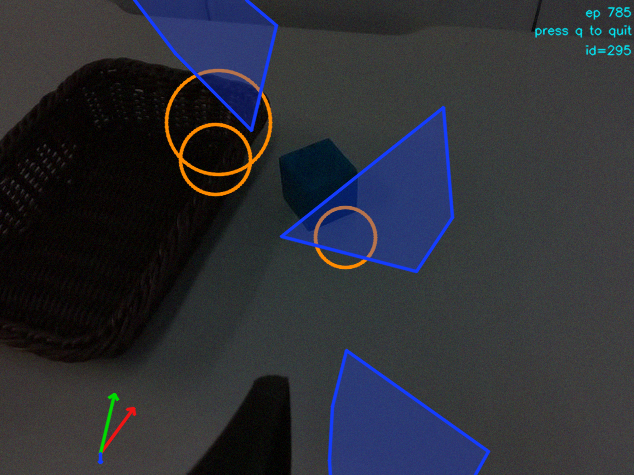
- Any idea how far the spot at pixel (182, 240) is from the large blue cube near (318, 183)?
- Roughly 4.7 inches
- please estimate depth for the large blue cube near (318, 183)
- Roughly 18.8 inches
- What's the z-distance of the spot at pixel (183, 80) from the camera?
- Roughly 21.2 inches
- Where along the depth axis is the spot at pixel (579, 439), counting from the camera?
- Roughly 15.2 inches
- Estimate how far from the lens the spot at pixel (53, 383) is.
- Roughly 16.8 inches
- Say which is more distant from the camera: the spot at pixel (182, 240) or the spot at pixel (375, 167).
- The spot at pixel (375, 167)
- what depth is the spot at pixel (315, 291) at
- Roughly 18.5 inches
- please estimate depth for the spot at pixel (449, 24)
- Roughly 27.7 inches
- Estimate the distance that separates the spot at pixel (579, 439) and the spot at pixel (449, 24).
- Roughly 19.7 inches
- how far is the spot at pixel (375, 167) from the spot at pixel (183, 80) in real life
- Roughly 7.4 inches
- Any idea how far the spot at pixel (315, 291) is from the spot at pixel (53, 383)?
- Roughly 7.8 inches
